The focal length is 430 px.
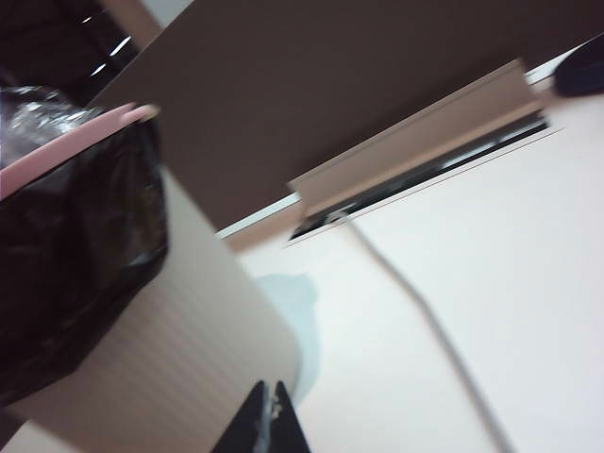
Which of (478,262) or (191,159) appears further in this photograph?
(191,159)

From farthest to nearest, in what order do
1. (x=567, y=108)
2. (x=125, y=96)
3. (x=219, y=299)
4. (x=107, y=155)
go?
(x=125, y=96)
(x=567, y=108)
(x=219, y=299)
(x=107, y=155)

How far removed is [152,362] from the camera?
0.289 meters

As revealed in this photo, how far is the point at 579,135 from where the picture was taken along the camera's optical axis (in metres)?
0.416

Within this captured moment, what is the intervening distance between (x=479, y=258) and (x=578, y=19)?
0.354 m

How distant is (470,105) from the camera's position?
1.835 feet

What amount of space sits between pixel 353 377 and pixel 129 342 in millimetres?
169

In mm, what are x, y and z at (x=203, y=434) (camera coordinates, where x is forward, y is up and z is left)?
(320, -155, 77)

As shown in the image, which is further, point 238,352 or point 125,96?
point 125,96

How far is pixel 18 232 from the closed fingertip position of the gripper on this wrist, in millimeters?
195

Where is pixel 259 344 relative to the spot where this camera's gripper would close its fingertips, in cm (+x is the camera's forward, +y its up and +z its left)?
(25.4, -6.1, 3.1)

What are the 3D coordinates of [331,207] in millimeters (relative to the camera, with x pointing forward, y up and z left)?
(670, 28, -38)

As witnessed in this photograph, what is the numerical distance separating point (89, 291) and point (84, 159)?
0.255 feet

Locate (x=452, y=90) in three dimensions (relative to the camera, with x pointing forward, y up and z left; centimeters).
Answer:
(59.2, 18.5, -19.9)

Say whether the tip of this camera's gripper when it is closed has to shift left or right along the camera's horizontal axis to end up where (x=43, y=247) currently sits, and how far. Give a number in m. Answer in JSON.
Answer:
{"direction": "left", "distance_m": 0.131}

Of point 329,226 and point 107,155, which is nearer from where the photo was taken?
point 107,155

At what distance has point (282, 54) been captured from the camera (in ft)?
2.036

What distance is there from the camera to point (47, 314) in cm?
24.6

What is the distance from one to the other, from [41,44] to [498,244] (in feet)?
16.823

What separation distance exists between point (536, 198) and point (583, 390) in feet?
0.647

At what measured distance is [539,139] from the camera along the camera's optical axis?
1.500 feet

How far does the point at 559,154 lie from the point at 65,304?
1.411ft

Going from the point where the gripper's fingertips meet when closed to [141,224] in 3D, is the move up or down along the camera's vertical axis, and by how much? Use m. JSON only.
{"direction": "up", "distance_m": 0.038}

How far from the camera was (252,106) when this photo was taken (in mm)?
683

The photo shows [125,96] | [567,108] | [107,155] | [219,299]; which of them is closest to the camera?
[107,155]

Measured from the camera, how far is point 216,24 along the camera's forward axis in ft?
2.031

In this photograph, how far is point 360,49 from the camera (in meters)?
0.590
